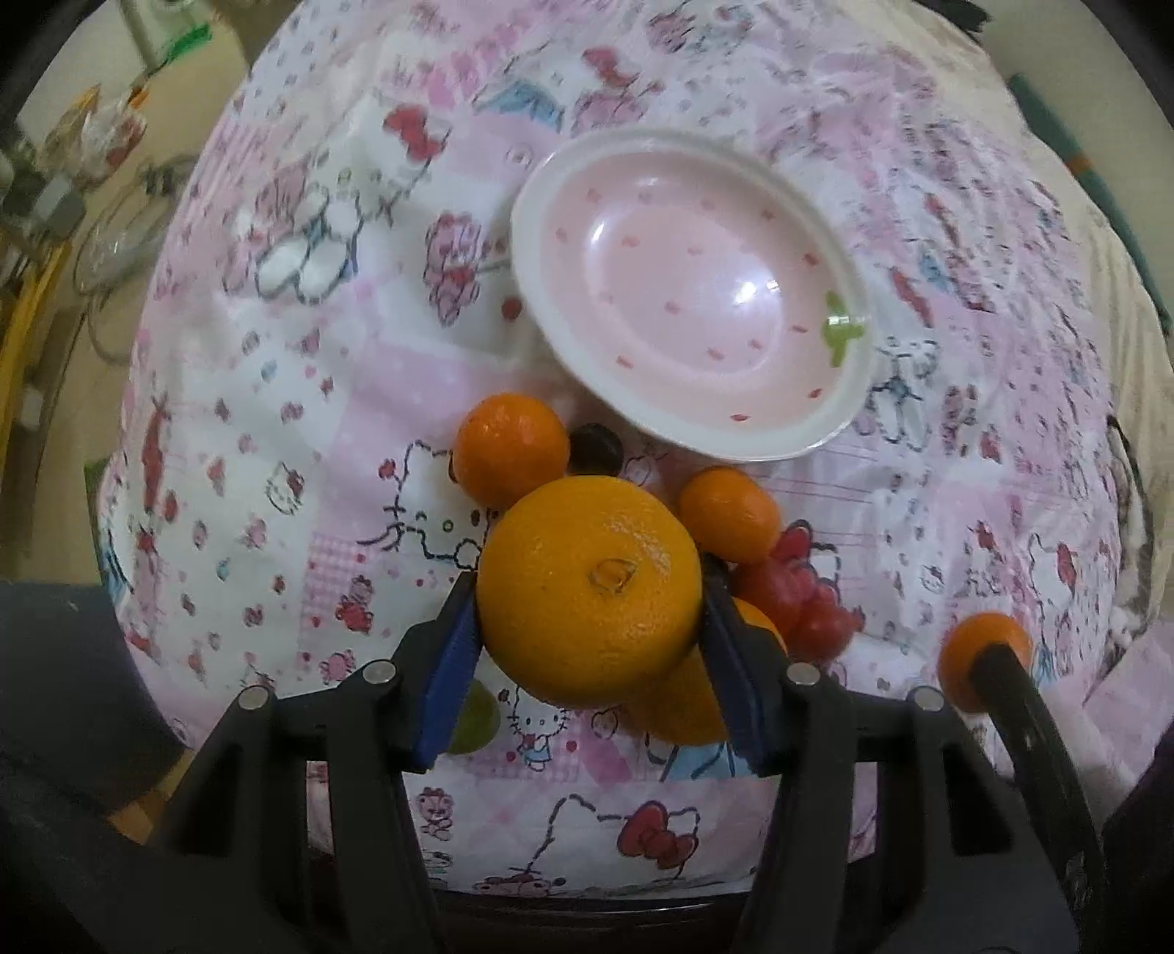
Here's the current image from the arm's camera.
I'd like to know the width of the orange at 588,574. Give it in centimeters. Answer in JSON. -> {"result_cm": 5.6}
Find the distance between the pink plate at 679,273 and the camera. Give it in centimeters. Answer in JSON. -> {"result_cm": 21.7}
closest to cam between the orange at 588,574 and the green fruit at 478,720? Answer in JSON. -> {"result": "orange"}
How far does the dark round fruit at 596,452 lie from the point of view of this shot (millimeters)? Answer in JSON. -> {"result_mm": 182}
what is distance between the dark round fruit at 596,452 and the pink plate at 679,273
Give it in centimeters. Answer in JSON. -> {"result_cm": 11.1}
